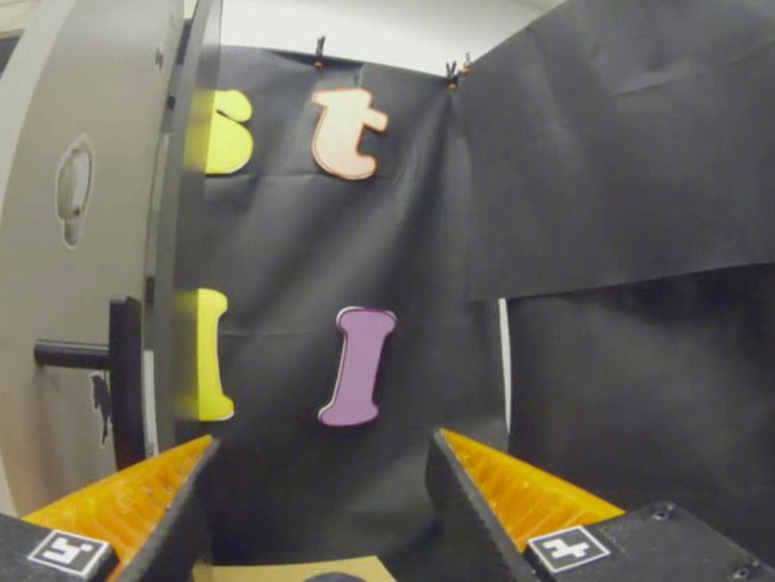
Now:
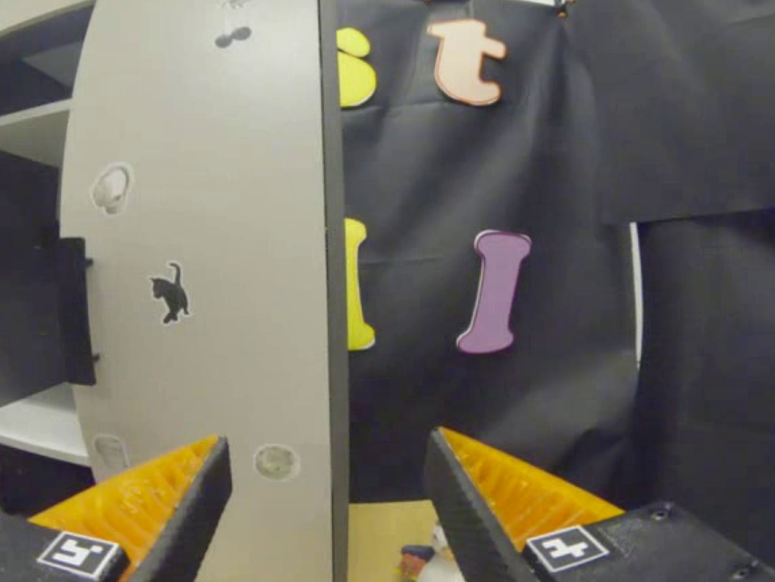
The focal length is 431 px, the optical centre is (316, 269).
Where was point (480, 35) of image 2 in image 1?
[364, 106]
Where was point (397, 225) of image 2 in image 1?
[260, 299]
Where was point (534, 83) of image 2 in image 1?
[412, 157]
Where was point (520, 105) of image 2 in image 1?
[396, 180]
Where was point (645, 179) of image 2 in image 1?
[519, 254]
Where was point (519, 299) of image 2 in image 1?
[383, 373]
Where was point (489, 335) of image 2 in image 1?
[353, 408]
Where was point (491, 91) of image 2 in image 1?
[367, 165]
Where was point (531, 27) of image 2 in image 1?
[418, 99]
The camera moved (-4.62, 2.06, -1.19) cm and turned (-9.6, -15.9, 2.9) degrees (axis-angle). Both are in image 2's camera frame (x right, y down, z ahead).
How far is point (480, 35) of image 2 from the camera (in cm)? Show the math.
Same point in image 1: (364, 106)
Lens distortion: too large to triangulate
Depth by eye ≈ 86.0 cm
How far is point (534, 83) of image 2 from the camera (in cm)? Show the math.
Same point in image 1: (412, 157)
Lens distortion: too large to triangulate
Depth by eye ≈ 84.2 cm
